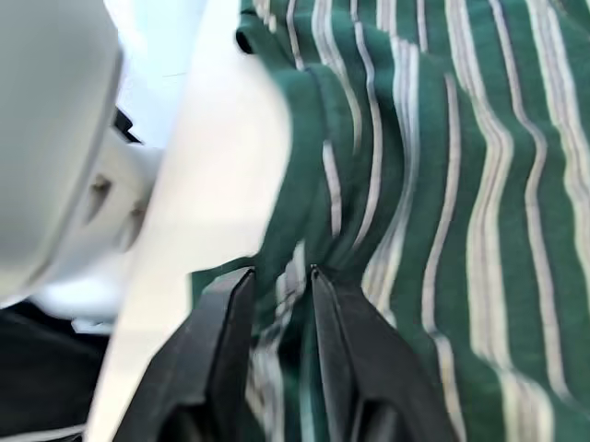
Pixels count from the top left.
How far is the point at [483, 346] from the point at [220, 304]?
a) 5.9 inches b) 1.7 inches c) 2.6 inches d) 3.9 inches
d
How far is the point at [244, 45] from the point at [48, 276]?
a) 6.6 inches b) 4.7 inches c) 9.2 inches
a
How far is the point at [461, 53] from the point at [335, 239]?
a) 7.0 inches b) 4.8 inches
b
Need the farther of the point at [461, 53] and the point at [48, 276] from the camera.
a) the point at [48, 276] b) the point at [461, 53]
b
